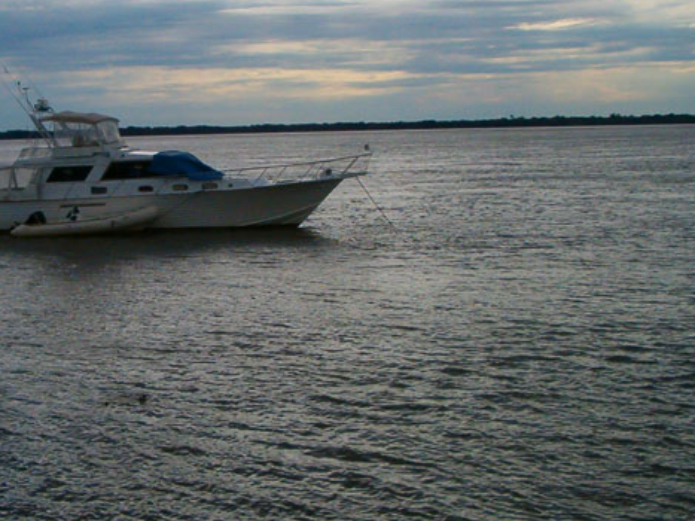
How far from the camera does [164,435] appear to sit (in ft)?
43.5

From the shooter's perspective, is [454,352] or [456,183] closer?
[454,352]

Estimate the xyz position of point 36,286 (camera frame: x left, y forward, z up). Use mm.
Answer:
(8451, 27447, -727)

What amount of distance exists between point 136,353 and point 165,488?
7264 mm

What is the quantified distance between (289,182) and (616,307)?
56.7ft

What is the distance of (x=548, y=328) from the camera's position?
19.6m

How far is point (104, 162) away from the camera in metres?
36.9

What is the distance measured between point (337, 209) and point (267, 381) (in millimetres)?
33882

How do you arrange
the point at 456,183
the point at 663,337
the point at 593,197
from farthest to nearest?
the point at 456,183
the point at 593,197
the point at 663,337

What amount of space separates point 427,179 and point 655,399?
6091 centimetres

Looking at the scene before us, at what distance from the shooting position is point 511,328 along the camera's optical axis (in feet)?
64.7

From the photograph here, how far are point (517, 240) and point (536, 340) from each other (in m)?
16.1

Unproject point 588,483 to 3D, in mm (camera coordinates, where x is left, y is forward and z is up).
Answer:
(-2546, 11436, -2352)

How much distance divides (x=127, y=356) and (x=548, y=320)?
8083 millimetres

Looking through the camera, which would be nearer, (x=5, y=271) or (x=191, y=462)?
(x=191, y=462)

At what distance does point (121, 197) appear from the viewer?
36.5 meters

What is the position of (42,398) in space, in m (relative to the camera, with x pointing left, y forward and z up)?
(4.57, 15.27, -2.07)

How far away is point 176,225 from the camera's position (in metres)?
37.1

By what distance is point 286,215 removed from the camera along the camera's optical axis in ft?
124

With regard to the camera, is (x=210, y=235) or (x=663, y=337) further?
(x=210, y=235)

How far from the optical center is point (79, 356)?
18297 mm

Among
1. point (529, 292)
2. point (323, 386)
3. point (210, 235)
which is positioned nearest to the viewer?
point (323, 386)

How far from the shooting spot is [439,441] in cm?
1281
